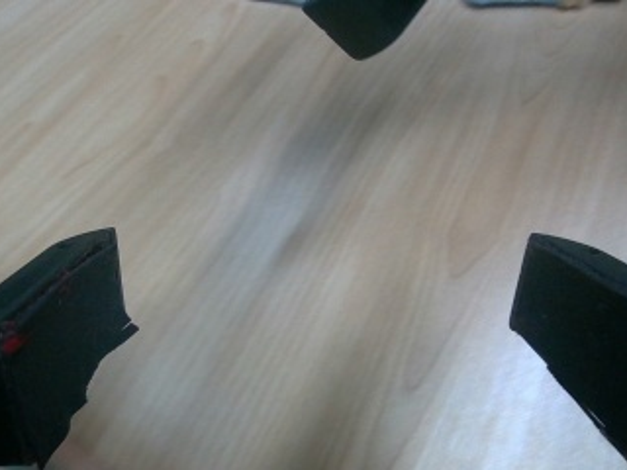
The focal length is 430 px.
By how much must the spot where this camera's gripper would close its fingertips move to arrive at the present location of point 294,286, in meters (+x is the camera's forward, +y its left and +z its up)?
(0.094, 0.009, -0.018)

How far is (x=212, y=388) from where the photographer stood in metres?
0.184

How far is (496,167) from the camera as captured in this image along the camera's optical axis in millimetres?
240

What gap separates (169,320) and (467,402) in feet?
0.450

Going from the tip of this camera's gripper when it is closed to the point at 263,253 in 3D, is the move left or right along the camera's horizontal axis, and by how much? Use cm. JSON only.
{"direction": "left", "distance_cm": 2.6}

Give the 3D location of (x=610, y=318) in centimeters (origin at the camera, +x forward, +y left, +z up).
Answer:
(7.2, -4.7, -1.3)

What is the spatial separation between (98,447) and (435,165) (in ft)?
0.709

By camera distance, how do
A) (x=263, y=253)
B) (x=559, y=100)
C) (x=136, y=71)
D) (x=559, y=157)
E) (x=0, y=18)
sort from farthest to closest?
(x=0, y=18) > (x=136, y=71) > (x=559, y=100) > (x=559, y=157) > (x=263, y=253)

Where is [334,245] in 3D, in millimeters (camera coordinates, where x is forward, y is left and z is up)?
(219, -10, -5)

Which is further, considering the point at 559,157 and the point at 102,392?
the point at 559,157

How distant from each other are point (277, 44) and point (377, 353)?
22.4 cm

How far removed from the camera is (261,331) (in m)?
0.197

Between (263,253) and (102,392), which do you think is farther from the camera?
(263,253)

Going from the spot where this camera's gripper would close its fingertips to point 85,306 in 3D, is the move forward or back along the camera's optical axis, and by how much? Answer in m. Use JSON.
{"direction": "back", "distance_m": 0.041}

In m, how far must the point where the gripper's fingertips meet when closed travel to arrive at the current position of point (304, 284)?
0.096

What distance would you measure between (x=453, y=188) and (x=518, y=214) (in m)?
0.034

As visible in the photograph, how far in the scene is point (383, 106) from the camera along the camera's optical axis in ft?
0.873

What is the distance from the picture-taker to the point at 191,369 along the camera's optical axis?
189mm

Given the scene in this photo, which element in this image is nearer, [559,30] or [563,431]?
[563,431]

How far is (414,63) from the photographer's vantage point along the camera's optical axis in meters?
0.284

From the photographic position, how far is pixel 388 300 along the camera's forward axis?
203 mm

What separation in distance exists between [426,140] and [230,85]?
0.132m

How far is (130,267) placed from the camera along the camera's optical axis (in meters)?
0.215

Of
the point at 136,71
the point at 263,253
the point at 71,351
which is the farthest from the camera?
the point at 136,71

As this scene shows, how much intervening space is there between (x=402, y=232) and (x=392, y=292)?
0.034 m

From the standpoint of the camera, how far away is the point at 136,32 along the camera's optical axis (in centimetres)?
31.6

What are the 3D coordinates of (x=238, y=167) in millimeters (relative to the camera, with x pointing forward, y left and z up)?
(246, 44, 39)
